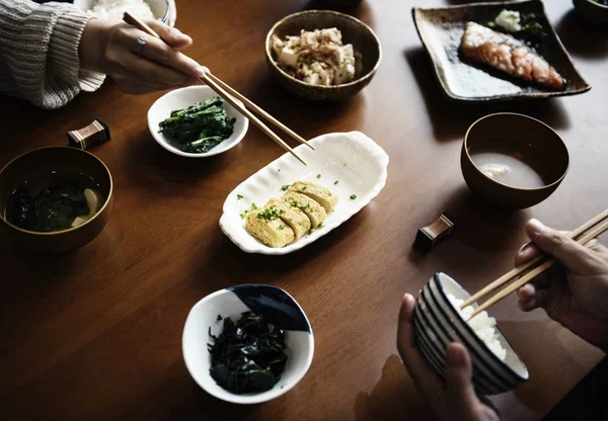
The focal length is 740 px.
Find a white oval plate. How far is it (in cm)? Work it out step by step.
Location: (325, 162)
Edge pixels: (220, 227), (384, 152)
Apparent span = √((384 - 220)² + (227 - 152)²) = 180 px
Physical span ≈ 20.1 cm
Distance from the camera = focal length · physical span / apparent span = 740 · 20.1 / 180 = 82.6 cm
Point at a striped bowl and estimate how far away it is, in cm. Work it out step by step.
Location: (457, 330)
Edge pixels: (419, 296), (511, 388)
Apparent span = √((511 - 419)² + (388 - 296)²) = 130 px
Physical span ≈ 10.7 cm
Distance from the camera = focal length · physical span / apparent span = 740 · 10.7 / 130 = 60.9 cm
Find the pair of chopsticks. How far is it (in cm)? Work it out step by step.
Location: (232, 95)
Edge pixels: (125, 12), (305, 164)
Apparent span = √((305 - 125)² + (164 - 12)²) = 236 px
Physical span ≈ 25.2 cm
Distance from the camera = focal length · physical span / apparent span = 740 · 25.2 / 236 = 79.0 cm
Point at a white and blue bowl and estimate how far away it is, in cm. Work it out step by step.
Location: (234, 310)
Edge pixels: (182, 337), (312, 335)
Apparent span = √((312 - 182)² + (337 - 335)²) = 130 px
Physical span ≈ 11.6 cm
Distance from the camera = focal length · physical span / apparent span = 740 · 11.6 / 130 = 66.0 cm
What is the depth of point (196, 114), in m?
0.832
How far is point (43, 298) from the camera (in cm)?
70.2
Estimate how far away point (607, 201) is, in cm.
85.3
